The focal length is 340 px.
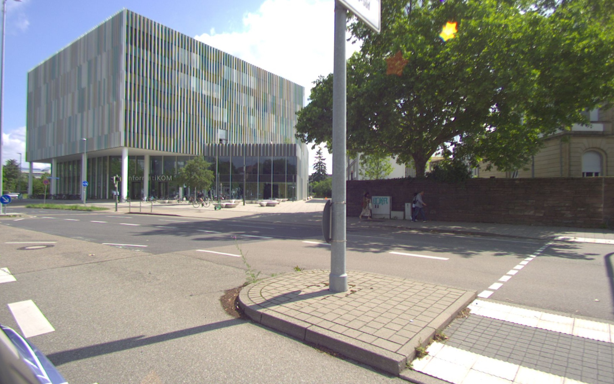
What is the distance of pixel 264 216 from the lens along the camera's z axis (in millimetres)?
24511

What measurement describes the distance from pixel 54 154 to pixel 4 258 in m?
71.9

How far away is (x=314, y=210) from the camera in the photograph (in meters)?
28.8

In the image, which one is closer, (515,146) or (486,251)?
(486,251)

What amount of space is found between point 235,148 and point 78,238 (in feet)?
168

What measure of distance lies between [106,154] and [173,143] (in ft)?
40.9

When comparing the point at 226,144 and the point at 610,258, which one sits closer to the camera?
the point at 610,258

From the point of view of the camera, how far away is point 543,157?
28.8m

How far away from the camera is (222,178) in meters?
61.0

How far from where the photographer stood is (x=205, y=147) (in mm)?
60942

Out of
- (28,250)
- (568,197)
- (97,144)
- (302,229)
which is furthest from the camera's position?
(97,144)

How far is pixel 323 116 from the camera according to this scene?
1806 centimetres

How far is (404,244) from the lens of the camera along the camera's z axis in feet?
33.4

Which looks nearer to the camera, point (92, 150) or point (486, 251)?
point (486, 251)

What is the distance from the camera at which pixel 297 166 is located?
61.1 meters

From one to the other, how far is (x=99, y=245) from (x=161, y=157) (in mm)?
56373

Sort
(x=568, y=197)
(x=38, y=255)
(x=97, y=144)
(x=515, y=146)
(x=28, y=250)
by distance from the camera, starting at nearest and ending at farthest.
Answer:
1. (x=38, y=255)
2. (x=28, y=250)
3. (x=568, y=197)
4. (x=515, y=146)
5. (x=97, y=144)

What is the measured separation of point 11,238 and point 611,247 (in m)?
18.9

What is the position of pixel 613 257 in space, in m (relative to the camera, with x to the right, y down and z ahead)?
(7.45, 1.56, 8.39)

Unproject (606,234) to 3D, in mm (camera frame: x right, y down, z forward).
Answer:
(11912, 1621, 13690)

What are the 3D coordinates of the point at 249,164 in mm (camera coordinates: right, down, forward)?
(-10242, -4813, 60580)

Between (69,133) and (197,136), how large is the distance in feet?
78.0

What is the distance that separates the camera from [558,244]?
1119cm
